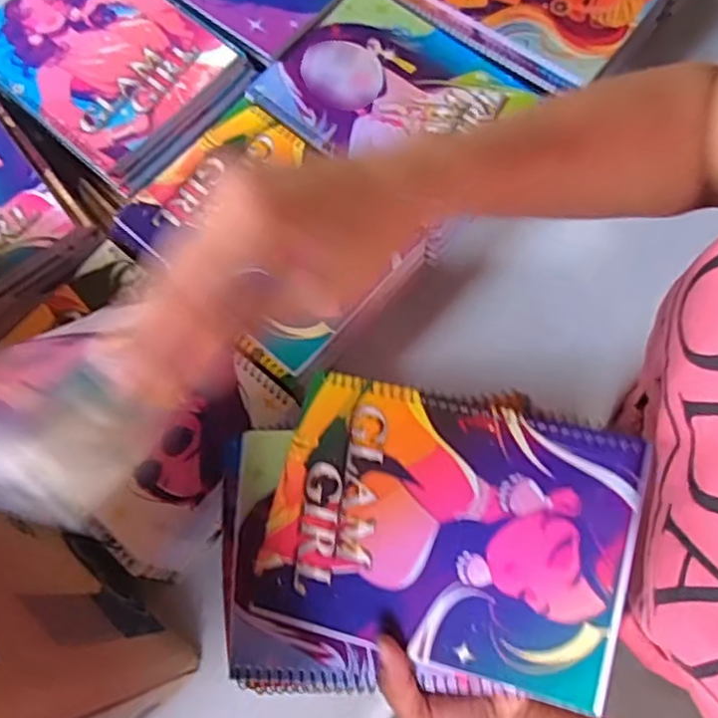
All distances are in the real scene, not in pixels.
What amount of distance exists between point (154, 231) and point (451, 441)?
288mm

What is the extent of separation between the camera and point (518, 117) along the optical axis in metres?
0.283

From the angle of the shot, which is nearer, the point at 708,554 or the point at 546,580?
the point at 708,554

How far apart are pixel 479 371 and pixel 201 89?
323mm

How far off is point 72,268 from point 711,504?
0.472 m

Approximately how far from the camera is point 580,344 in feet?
1.704

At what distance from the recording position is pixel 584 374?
522 mm

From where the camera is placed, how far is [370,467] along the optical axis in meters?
0.385

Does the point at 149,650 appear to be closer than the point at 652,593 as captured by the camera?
No

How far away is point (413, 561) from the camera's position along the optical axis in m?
0.367

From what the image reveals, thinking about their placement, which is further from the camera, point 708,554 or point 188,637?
point 188,637

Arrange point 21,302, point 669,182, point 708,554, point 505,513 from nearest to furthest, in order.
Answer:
point 708,554 → point 669,182 → point 505,513 → point 21,302

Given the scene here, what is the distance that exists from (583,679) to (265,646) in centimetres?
17.8

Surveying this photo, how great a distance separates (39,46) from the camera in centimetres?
55.6

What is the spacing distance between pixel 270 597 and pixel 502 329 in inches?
10.98

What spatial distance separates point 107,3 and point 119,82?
85mm

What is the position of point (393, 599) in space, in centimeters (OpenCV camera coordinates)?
(2.0, 13.6, 36.6)

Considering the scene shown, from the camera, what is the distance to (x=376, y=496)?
379 mm

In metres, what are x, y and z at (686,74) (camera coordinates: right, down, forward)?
(0.154, -0.133, 0.311)

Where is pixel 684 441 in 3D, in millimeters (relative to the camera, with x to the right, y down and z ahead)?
(150, 38, 299)

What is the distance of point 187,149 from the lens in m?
0.532

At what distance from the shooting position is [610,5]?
0.548 meters

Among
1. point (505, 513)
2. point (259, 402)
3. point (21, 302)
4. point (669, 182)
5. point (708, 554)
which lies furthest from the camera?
point (21, 302)
